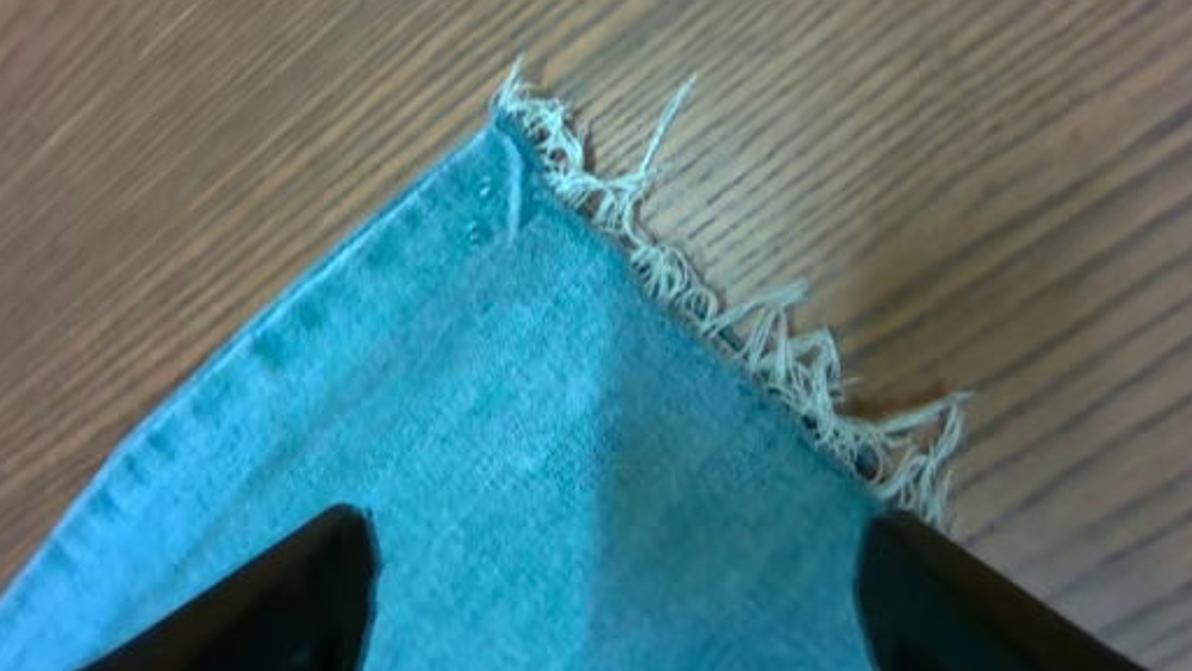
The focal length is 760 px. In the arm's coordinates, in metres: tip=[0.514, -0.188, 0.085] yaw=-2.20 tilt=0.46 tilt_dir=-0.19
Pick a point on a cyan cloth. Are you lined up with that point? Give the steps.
Cyan cloth: pixel (464, 387)
Going straight down, the gripper lands at: (688, 418)
Error right in the image ~ -0.056 m
Error up in the image ~ 0.004 m
Image right, in the arm's axes = (cos(yaw), sin(yaw)) = (cos(-2.20), sin(-2.20)) = (-0.589, -0.808)
Image up, in the arm's axes = (-sin(yaw), cos(yaw)) = (0.808, -0.589)
Move = error right * image right + error up * image up = -0.056 * (-0.589, -0.808) + 0.004 * (0.808, -0.589) = (0.036, 0.043) m
Goal = tip + move = (0.514, -0.188) + (0.036, 0.043) = (0.550, -0.145) m
Length of the move = sqrt(0.036**2 + 0.043**2) = 0.056 m
Lined up (within 0.02 m)? 0.056 >= 0.02, so no
